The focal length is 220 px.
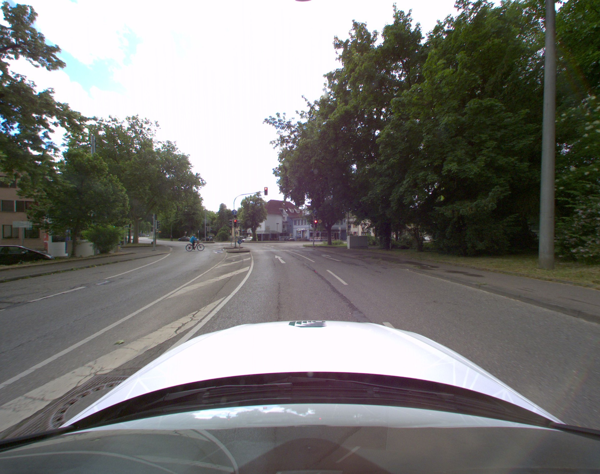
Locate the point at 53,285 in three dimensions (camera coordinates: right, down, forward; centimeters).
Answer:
(-835, 163, 747)

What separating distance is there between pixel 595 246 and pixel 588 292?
348 centimetres

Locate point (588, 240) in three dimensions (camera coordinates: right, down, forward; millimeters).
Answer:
(9259, 151, 7304)

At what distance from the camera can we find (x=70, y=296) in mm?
6274

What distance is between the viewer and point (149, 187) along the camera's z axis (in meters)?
30.2

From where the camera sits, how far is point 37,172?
1126 centimetres

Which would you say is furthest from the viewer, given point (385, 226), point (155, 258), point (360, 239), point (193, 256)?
point (360, 239)

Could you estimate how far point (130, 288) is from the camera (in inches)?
276

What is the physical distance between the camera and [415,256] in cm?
1338

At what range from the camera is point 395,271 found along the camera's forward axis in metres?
8.91

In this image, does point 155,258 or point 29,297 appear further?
point 155,258

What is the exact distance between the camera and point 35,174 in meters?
11.3

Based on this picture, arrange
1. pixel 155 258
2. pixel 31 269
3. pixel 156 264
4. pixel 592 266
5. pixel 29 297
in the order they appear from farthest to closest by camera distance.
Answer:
pixel 155 258, pixel 156 264, pixel 31 269, pixel 592 266, pixel 29 297

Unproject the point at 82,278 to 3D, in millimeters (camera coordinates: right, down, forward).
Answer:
(-8559, 1630, 8654)

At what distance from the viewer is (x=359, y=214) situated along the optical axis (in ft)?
59.2

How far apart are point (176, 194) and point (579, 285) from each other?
40492 millimetres

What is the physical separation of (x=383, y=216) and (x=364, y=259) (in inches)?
234

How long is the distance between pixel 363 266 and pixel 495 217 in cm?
829

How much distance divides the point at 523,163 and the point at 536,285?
5440 mm

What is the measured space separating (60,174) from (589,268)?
2427 centimetres

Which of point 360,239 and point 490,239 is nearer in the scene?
point 490,239

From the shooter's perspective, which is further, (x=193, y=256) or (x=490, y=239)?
(x=193, y=256)

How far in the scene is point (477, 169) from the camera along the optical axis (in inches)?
322
